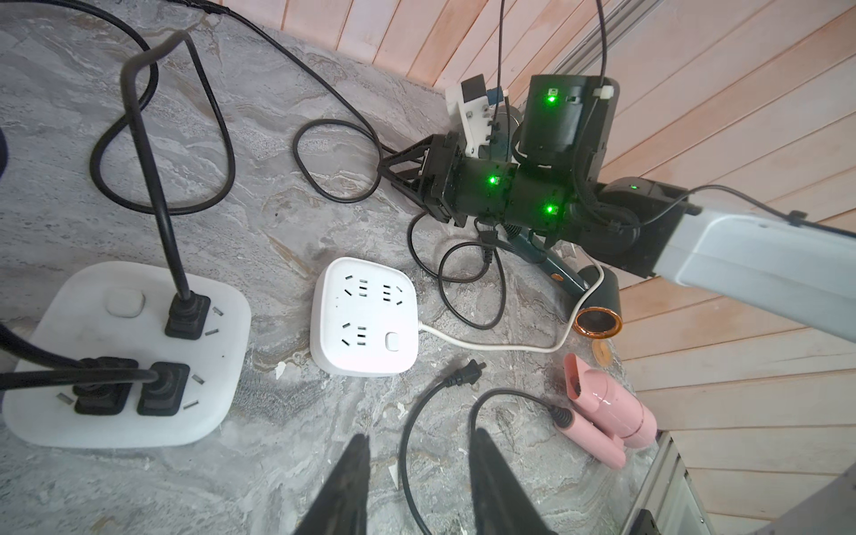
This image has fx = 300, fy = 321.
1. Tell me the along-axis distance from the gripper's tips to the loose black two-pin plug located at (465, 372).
about 18.0 centimeters
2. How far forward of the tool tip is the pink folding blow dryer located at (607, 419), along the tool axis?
about 22.1 centimeters
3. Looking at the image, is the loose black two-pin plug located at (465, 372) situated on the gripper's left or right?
right
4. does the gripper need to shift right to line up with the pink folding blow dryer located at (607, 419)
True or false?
true
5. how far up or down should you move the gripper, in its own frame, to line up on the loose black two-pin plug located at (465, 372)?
down 14.6 centimeters
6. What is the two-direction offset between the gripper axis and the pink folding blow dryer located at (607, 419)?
right 25.8 centimeters, then down 26.7 centimeters
